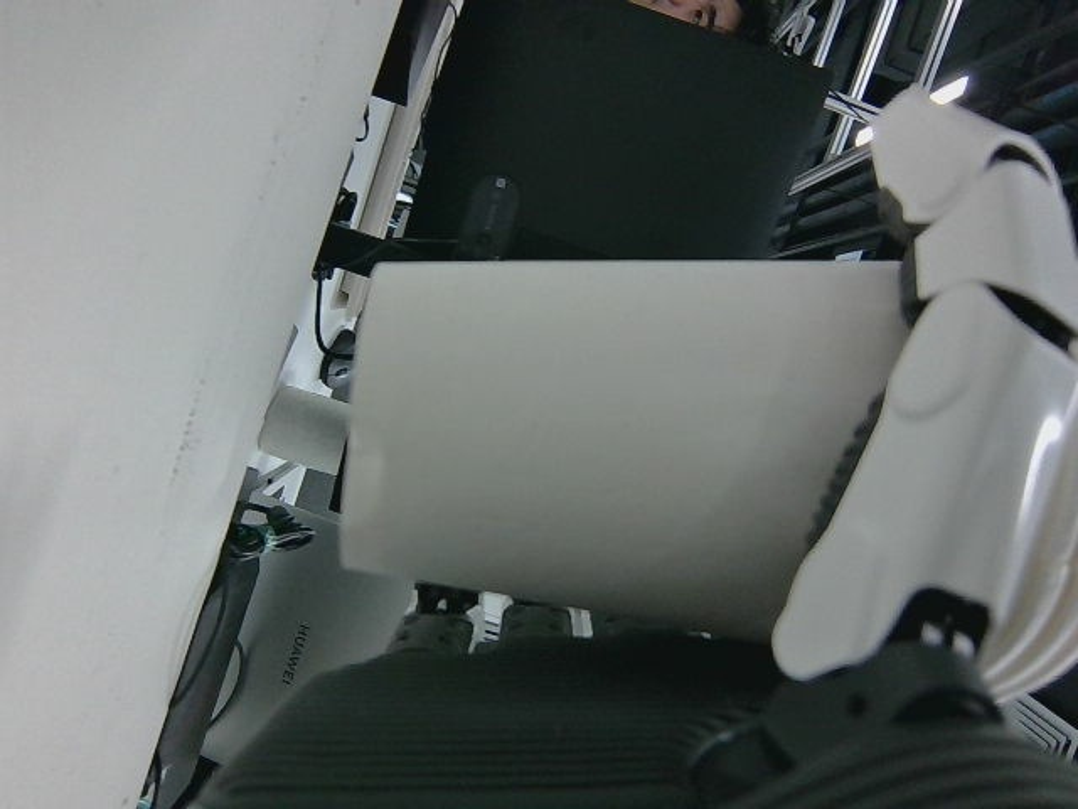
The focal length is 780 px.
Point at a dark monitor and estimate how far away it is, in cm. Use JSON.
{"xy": [645, 133], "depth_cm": 67.4}
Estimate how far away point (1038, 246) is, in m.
0.080
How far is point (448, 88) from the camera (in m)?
0.683
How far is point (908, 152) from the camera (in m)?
0.104
